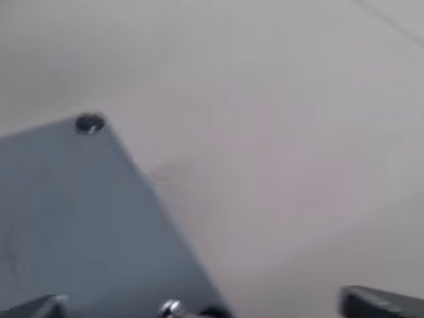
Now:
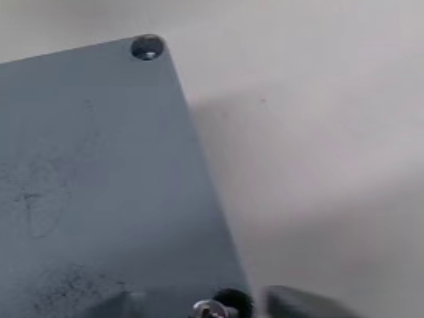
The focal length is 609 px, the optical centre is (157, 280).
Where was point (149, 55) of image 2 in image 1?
[92, 129]
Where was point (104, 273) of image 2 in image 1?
[96, 313]
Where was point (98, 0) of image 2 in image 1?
[20, 106]
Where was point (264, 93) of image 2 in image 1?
[185, 168]
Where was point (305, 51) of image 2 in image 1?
[212, 131]
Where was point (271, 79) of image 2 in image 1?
[188, 157]
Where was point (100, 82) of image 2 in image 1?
[57, 157]
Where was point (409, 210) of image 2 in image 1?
[329, 249]
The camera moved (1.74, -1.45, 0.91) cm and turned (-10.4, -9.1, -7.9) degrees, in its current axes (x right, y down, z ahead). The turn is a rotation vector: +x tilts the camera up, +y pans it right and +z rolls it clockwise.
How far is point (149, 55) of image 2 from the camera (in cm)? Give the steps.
In image 1: (92, 129)
Lens distortion: small
Corrected for the turn = (92, 129) rotated by (10.4, 9.1, 7.9) degrees = (219, 4)
Parallax in x = 219 - 149 = 70 px
Pixels from centre = 219 - 157 = 62 px
Depth = (focal length × move right - pixels from centre × move ahead) / parallax = (609 × 1.74 - 62 × 0.91) / 70 = (1059.66 - 56.42) / 70 = 1003.24 / 70 = 14.3 cm
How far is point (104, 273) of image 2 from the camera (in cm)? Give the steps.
In image 1: (96, 313)
Lens distortion: small
Corrected for the turn = (96, 313) rotated by (10.4, 9.1, 7.9) degrees = (197, 200)
Parallax in x = 197 - 104 = 93 px
Pixels from centre = 197 - 157 = 40 px
Depth = (focal length × move right - pixels from centre × move ahead) / parallax = (609 × 1.74 - 40 × 0.91) / 93 = (1059.66 - 36.4) / 93 = 1023.26 / 93 = 11.0 cm
